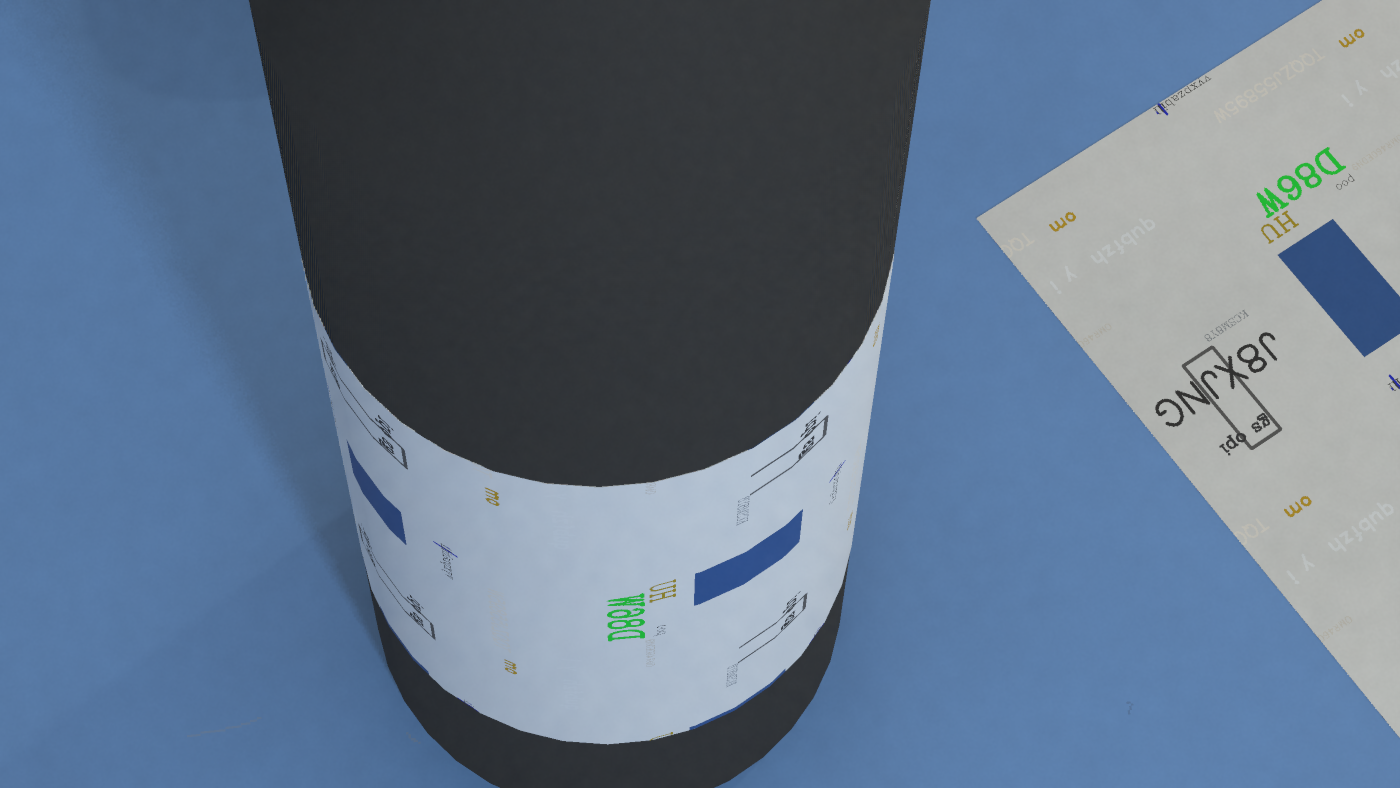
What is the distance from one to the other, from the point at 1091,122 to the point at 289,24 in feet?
0.976

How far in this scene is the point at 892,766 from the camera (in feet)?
2.079

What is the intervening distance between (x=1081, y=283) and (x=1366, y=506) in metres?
0.071

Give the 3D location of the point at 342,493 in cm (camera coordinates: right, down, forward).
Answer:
(-6.8, 1.9, 65.5)

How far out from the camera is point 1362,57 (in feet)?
2.286

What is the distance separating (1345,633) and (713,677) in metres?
0.139

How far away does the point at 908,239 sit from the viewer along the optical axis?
679 millimetres

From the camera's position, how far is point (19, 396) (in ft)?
2.172

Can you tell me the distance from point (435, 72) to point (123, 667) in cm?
26.0

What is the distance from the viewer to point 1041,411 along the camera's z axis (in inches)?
26.13

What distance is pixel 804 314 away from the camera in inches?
18.13

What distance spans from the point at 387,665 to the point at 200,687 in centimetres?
3.5

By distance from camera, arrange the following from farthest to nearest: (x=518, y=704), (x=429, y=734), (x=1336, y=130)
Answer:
(x=1336, y=130), (x=429, y=734), (x=518, y=704)

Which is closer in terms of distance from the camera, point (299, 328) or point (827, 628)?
point (827, 628)

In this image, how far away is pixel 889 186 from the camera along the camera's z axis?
0.459 meters

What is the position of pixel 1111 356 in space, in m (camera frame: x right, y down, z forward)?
(0.080, -0.007, 0.668)

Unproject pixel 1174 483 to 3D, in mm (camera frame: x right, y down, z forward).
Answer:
(91, 17, 658)

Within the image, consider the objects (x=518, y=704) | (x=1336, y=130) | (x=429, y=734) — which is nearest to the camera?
(x=518, y=704)

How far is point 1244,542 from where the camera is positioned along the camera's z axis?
653 millimetres

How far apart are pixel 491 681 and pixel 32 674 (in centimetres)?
10.9

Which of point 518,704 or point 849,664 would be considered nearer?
point 518,704

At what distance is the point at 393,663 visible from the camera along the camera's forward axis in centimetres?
62.6
